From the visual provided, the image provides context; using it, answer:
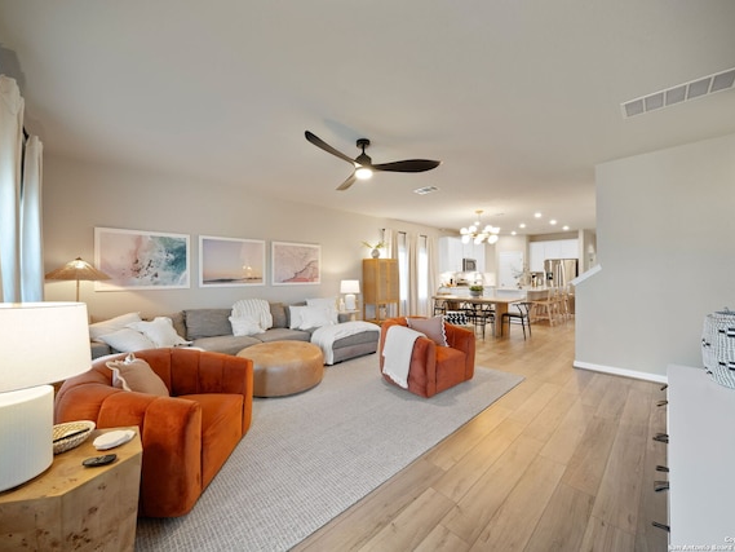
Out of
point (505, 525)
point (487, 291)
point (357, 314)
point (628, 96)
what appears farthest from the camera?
point (487, 291)

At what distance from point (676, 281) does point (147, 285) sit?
20.8 feet

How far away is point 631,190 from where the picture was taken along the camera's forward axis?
11.5ft

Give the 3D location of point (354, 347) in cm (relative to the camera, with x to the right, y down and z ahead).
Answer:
(-19, 105, 434)

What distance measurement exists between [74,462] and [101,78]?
7.93ft

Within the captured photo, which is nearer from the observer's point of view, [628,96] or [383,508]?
[383,508]

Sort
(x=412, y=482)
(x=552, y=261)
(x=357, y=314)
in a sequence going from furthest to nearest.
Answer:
(x=552, y=261) > (x=357, y=314) > (x=412, y=482)

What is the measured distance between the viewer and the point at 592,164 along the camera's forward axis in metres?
3.70

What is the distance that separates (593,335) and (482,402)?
6.73ft

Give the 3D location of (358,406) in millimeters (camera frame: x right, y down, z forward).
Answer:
(-89, 1254, 2818)

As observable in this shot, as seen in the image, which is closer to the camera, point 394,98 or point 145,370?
point 145,370

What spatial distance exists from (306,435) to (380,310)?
436cm

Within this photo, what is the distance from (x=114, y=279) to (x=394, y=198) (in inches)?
165

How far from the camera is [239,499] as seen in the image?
1.68m

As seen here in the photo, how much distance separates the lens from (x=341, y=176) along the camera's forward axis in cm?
401

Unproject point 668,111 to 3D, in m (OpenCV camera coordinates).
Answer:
(2.55, -1.39, 2.50)

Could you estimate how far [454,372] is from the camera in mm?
3189

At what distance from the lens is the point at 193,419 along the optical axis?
1502 millimetres

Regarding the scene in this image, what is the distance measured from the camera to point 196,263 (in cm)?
429

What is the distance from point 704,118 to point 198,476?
4.78 m

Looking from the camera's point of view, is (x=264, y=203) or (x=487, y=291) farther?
(x=487, y=291)

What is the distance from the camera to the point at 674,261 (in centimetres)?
325

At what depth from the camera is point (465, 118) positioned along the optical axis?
258 centimetres
